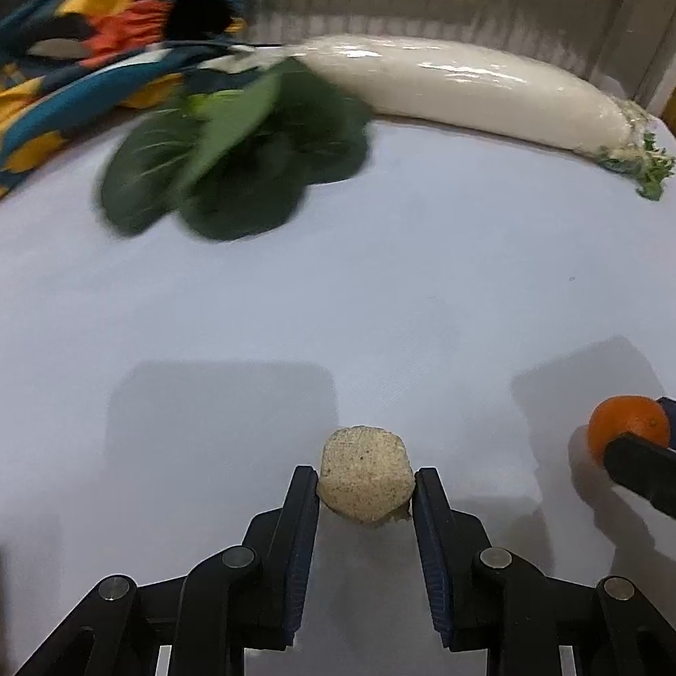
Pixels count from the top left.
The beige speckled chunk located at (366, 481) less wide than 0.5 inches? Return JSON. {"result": false}
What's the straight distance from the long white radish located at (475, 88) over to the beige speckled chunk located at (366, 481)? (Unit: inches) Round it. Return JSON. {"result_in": 11}
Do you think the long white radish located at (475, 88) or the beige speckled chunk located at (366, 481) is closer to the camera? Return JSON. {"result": "beige speckled chunk"}
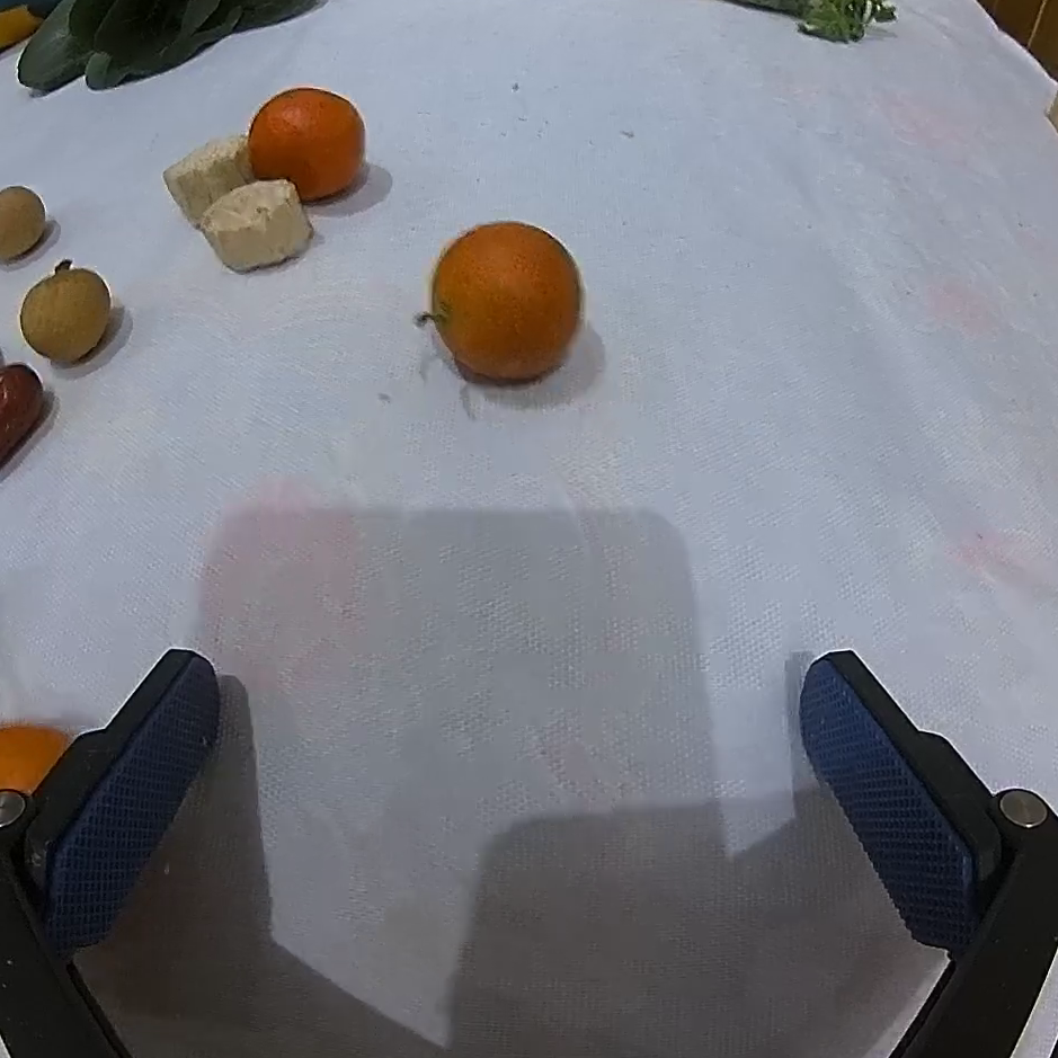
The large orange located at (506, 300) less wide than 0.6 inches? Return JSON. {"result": false}
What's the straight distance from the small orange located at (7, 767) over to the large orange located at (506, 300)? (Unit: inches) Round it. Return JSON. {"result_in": 5}
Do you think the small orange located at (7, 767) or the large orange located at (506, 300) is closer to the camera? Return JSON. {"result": "small orange"}
